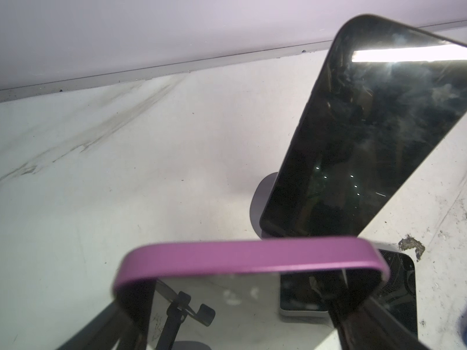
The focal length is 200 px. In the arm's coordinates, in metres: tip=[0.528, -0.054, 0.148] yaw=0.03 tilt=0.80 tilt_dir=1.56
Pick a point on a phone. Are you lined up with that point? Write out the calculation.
Phone: at (401, 80)
Where the gripper would land if it went straight down: (239, 263)
Error right in the image ≈ 0.075 m
Error up in the image ≈ 0.087 m
Image right, in the arm's axes = (cos(yaw), sin(yaw)) = (cos(0.03), sin(0.03)) = (1.000, 0.030)
Image up, in the arm's axes = (-sin(yaw), cos(yaw)) = (-0.030, 1.000)
Move = error right × image right + error up × image up = 0.075 × (1.000, 0.030) + 0.087 × (-0.030, 1.000) = (0.072, 0.089) m
New position = tip + move = (0.528, -0.054) + (0.072, 0.089) = (0.600, 0.035) m
Length of the move = √(0.072² + 0.089²) = 0.114 m
Lined up (within 0.02 m)? 0.114 ≥ 0.02, so no
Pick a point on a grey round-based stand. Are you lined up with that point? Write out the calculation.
Grey round-based stand: at (255, 203)
Where the gripper would land if it went straight down: (239, 263)
Error right in the image ≈ 0.018 m
Error up in the image ≈ 0.060 m
Image right, in the arm's axes = (cos(yaw), sin(yaw)) = (cos(0.03), sin(0.03)) = (1.000, 0.030)
Image up, in the arm's axes = (-sin(yaw), cos(yaw)) = (-0.030, 1.000)
Move = error right × image right + error up × image up = 0.018 × (1.000, 0.030) + 0.060 × (-0.030, 1.000) = (0.016, 0.061) m
New position = tip + move = (0.528, -0.054) + (0.016, 0.061) = (0.544, 0.007) m
Length of the move = √(0.016² + 0.061²) = 0.063 m
Lined up (within 0.02 m)? 0.063 ≥ 0.02, so no
